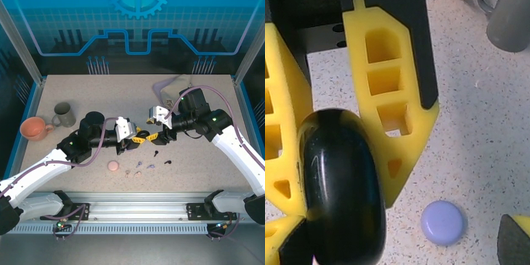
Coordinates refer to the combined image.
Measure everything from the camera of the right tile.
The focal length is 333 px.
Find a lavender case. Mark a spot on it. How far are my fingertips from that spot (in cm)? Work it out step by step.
Where the fingertips would meet: pixel (405, 232), depth ≈ 9.3 cm
Lavender case: pixel (443, 222), depth ≈ 36.8 cm
Ahead = object depth − fingertip depth = 36.8 − 9.3 = 27.5 cm
Right of the fingertips ≈ 4.7 cm
Down from the fingertips ≈ 9.1 cm
Total distance = √(ahead² + right² + down²) = √(27.5² + 4.7² + 9.1²) = 29.3 cm
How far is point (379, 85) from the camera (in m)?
0.107
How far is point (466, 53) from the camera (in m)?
0.542
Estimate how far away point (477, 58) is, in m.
0.539
